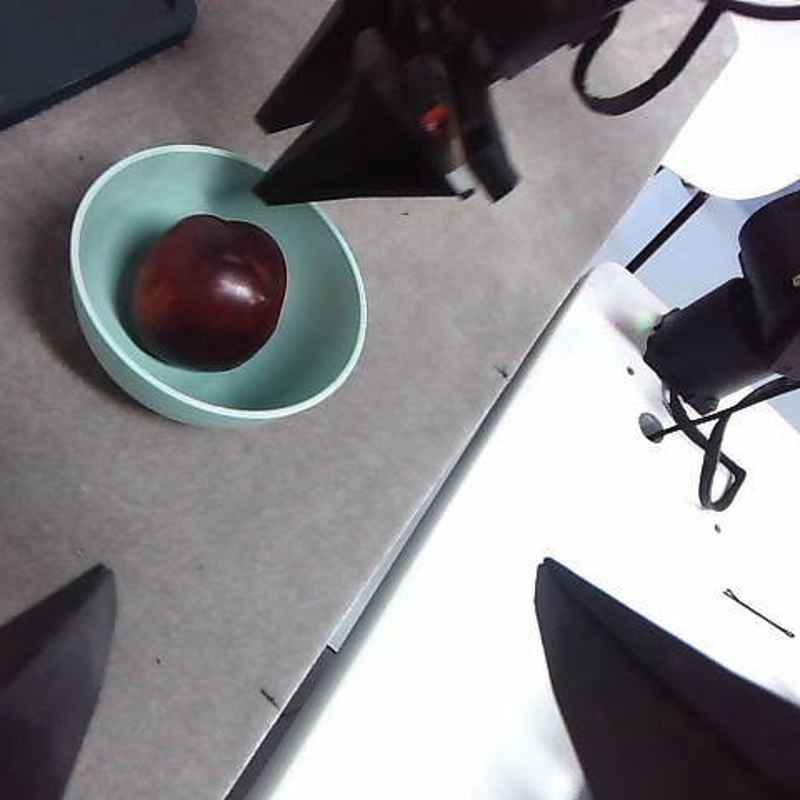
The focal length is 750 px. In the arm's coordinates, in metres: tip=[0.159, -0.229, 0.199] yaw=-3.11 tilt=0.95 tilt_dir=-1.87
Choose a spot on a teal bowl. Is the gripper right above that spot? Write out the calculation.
Teal bowl: pixel (165, 184)
Where the gripper would land: (121, 719)
Offset right in the image ≈ -0.018 m, after correcting for the viewing angle (in raw pixels, the point is right of the landing spot)
Offset up in the image ≈ 0.200 m
Image right, in the arm's axes = (cos(yaw), sin(yaw)) = (cos(-3.11), sin(-3.11)) = (-1.000, -0.032)
Image up, in the arm's axes = (-sin(yaw), cos(yaw)) = (0.032, -1.000)
Move = offset right * image right + offset up * image up = -0.018 * (-1.000, -0.032) + 0.200 * (0.032, -1.000) = (0.024, -0.199) m
New position = tip + move = (0.159, -0.229) + (0.024, -0.199) = (0.183, -0.428) m
Distance to move = sqrt(0.024^2 + (-0.199)^2) = 0.200 m
Lined up (within 0.02 m)? 0.200 >= 0.02, so no
